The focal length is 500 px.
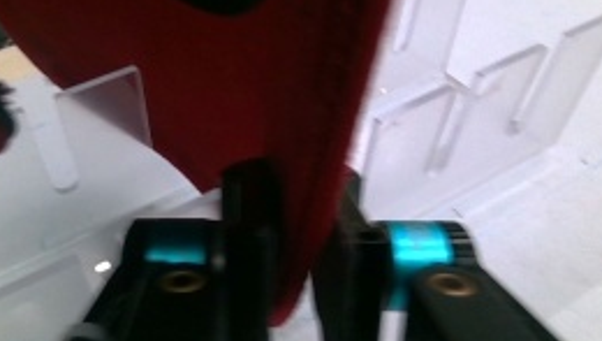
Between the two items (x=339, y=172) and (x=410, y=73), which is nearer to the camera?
(x=339, y=172)

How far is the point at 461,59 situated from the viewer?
0.280 metres

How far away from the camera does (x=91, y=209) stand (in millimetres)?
184

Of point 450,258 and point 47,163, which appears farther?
point 47,163

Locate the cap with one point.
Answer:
[211, 77]

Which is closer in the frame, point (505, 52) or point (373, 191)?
point (373, 191)

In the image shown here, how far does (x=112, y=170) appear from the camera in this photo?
176 millimetres

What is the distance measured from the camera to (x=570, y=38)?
0.582 ft

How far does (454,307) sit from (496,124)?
0.135 meters

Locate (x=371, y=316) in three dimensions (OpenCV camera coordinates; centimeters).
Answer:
(1.1, 2.4, 8.3)

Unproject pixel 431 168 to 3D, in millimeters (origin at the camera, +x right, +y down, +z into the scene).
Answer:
(46, -1, 186)

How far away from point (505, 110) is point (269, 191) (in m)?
0.124

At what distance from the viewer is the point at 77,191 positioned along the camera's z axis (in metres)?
0.174

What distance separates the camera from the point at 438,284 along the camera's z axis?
7.3 cm

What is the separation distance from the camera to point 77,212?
18.1cm

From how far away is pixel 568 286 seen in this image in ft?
0.623

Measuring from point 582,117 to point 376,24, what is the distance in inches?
8.81

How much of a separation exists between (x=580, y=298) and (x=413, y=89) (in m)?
0.117
